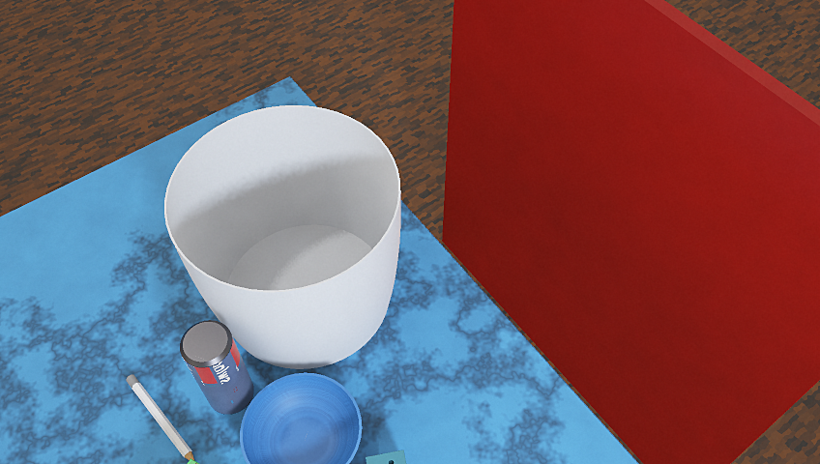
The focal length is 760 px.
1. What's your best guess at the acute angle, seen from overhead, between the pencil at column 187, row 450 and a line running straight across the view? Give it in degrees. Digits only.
48
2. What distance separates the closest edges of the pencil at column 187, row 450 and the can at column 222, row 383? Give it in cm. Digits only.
4.4
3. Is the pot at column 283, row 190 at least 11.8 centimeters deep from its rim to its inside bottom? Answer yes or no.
yes
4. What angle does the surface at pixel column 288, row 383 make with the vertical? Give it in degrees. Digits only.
24
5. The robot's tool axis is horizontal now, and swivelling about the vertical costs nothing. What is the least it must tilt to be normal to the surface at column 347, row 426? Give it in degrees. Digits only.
43
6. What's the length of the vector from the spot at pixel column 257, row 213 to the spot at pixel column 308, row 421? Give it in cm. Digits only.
27.4
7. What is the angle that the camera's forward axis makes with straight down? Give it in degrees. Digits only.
35
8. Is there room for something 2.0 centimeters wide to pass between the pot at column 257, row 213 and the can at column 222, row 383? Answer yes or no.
no
